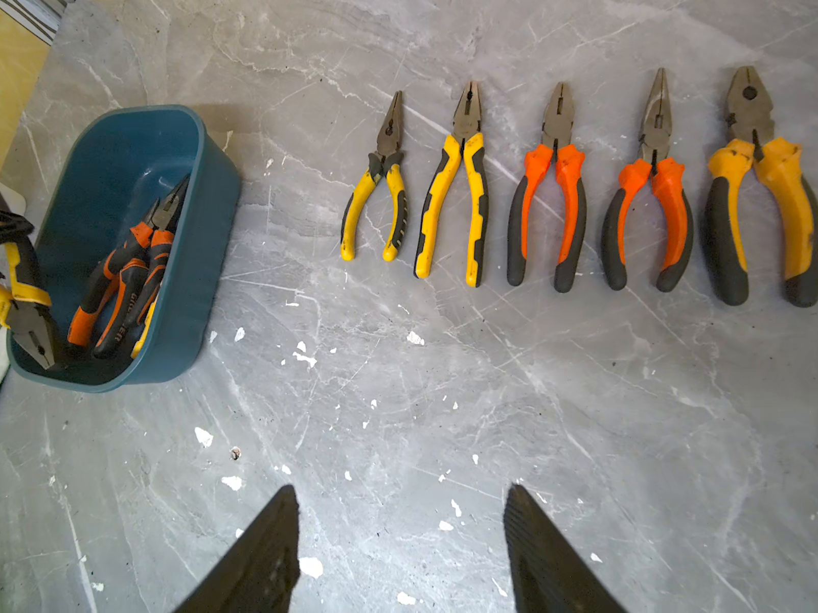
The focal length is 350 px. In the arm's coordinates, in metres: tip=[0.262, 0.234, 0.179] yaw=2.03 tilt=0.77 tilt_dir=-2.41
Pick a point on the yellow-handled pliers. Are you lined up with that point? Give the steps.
Yellow-handled pliers: pixel (760, 151)
Where the gripper would land if it went straight down: (455, 447)
Gap right in the picture: about 0.218 m
Gap up in the picture: about 0.186 m
Picture right, in the arm's axes = (cos(yaw), sin(yaw)) = (cos(2.03), sin(2.03)) = (-0.443, 0.896)
Picture up, in the arm's axes = (-sin(yaw), cos(yaw)) = (-0.896, -0.443)
Move = gap right * picture right + gap up * picture up = 0.218 * (-0.443, 0.896) + 0.186 * (-0.896, -0.443) = (-0.263, 0.113) m
New position = tip + move = (0.262, 0.234) + (-0.263, 0.113) = (-0.001, 0.347) m
Distance to move = sqrt((-0.263)^2 + 0.113^2) = 0.286 m
Lined up (within 0.02 m)? 0.286 >= 0.02, so no
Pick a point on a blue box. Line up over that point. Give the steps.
Blue box: pixel (133, 154)
Where the gripper would land if it went straight down: (455, 447)
Gap right in the picture: about -0.328 m
Gap up in the picture: about 0.270 m
Picture right, in the arm's axes = (cos(yaw), sin(yaw)) = (cos(2.03), sin(2.03)) = (-0.443, 0.896)
Picture up, in the arm's axes = (-sin(yaw), cos(yaw)) = (-0.896, -0.443)
Move = gap right * picture right + gap up * picture up = -0.328 * (-0.443, 0.896) + 0.270 * (-0.896, -0.443) = (-0.097, -0.413) m
New position = tip + move = (0.262, 0.234) + (-0.097, -0.413) = (0.165, -0.179) m
Distance to move = sqrt((-0.097)^2 + (-0.413)^2) = 0.424 m
Lined up before the move (within 0.02 m)? 0.424 >= 0.02, so no
